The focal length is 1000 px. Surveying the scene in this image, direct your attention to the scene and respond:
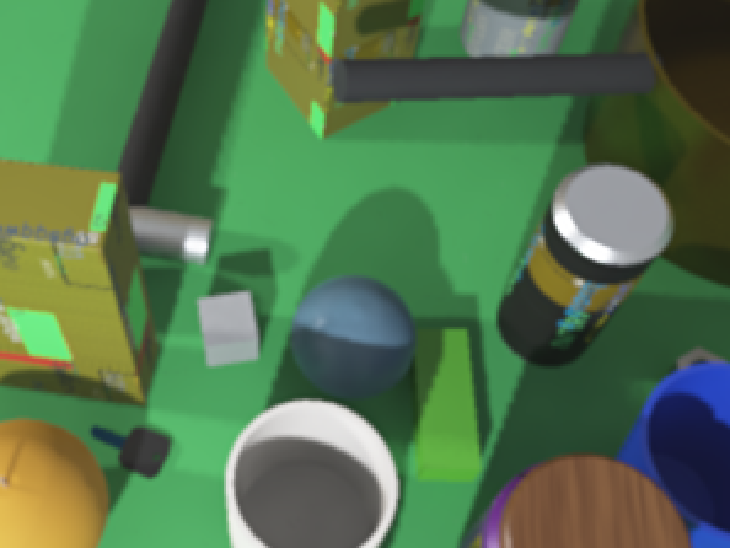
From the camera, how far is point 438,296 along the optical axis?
1.968 ft

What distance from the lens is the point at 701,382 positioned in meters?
0.500

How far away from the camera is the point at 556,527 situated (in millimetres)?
428

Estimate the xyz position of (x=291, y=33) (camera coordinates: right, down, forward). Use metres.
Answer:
(-0.044, -0.145, 0.599)

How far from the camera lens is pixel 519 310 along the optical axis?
21.64 inches

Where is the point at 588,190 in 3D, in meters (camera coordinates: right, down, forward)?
(0.101, -0.039, 0.481)

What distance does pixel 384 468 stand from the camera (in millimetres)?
461

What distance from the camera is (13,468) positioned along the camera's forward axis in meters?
0.451

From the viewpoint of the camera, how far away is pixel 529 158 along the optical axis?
64.9cm

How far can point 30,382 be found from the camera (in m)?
0.535

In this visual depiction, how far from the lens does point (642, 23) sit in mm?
555

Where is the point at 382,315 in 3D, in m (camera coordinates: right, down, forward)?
(0.008, 0.021, 0.519)
